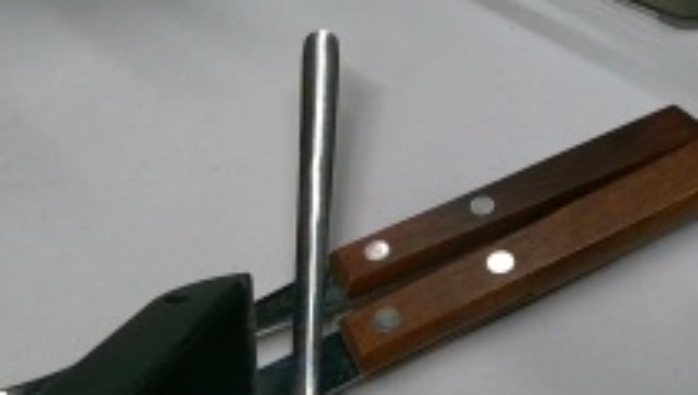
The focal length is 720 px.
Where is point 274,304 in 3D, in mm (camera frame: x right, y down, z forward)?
(-16, 24, 164)

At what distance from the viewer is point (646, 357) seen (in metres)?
0.14

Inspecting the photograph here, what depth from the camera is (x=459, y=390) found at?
5.61 inches

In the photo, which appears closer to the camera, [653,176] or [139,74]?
[653,176]

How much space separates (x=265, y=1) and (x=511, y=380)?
0.572 ft

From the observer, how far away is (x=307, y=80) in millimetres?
213

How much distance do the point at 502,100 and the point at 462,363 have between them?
0.284ft

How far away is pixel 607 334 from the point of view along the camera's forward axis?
5.67 inches

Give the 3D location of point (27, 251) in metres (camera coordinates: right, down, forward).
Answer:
(-0.080, 0.015, 0.198)

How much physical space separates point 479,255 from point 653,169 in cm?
4.7

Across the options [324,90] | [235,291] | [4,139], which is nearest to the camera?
[235,291]

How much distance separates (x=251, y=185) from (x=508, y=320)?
0.268 feet

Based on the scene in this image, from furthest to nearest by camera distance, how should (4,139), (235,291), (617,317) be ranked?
(4,139) > (617,317) > (235,291)

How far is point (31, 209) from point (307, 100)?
80 millimetres

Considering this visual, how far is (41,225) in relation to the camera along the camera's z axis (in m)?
0.20

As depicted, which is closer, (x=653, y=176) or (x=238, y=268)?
(x=653, y=176)

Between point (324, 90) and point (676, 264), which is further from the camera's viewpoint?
point (324, 90)

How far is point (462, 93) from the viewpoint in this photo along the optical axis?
208 millimetres

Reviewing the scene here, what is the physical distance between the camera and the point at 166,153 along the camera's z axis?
21.6cm

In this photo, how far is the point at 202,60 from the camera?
246 millimetres

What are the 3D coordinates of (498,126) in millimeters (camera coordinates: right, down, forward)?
(41, -19, 195)

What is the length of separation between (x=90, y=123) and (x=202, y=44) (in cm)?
4.6

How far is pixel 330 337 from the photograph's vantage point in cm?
15.1
